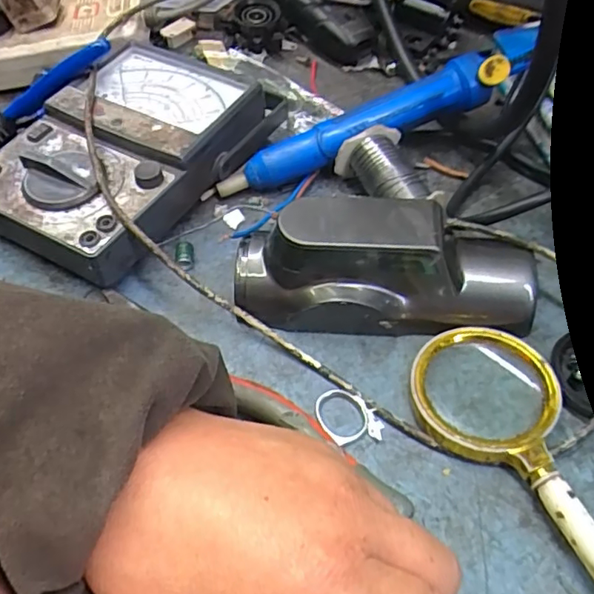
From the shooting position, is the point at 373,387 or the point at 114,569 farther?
the point at 373,387

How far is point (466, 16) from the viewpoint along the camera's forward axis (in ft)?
1.483

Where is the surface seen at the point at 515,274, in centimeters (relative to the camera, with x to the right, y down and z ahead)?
(11.3, -1.2, 30.1)

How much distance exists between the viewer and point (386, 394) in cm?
29.1

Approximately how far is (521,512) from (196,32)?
1.424 feet

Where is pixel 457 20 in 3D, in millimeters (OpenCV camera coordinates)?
(124, -214, 450)

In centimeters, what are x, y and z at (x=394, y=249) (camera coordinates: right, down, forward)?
(4.7, -2.2, 27.8)

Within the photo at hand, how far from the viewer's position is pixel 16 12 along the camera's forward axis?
0.418 metres

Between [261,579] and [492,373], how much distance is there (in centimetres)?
16.7

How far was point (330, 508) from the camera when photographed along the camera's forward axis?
18.7 cm

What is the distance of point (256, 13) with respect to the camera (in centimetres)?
46.0

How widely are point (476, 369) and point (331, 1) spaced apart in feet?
1.012

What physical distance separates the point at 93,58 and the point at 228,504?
1.017 ft

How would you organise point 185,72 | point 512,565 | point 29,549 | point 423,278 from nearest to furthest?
point 29,549 → point 512,565 → point 423,278 → point 185,72

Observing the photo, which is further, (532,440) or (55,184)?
(55,184)

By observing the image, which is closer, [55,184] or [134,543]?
[134,543]

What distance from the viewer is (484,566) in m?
0.243

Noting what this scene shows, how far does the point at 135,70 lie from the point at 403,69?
19.8 centimetres

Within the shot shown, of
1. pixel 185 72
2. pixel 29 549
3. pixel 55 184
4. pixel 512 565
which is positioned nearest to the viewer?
pixel 29 549

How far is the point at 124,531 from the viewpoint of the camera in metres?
0.180

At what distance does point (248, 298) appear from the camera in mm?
314

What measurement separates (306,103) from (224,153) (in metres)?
0.091

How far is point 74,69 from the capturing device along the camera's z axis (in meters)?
0.383
